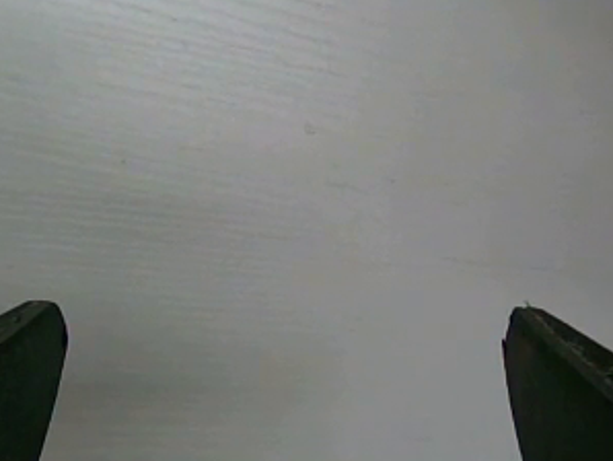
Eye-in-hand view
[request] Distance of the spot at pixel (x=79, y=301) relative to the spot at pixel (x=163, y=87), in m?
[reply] 0.075 meters
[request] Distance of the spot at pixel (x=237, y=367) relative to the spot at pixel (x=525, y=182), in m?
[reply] 0.130 meters
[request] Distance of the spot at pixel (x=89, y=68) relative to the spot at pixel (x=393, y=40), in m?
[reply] 0.104 meters
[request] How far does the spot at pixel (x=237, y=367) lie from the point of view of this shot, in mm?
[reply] 289 millimeters
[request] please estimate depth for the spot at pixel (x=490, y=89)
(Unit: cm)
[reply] 29.9 centimeters
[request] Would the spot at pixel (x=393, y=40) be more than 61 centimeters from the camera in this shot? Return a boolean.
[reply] False
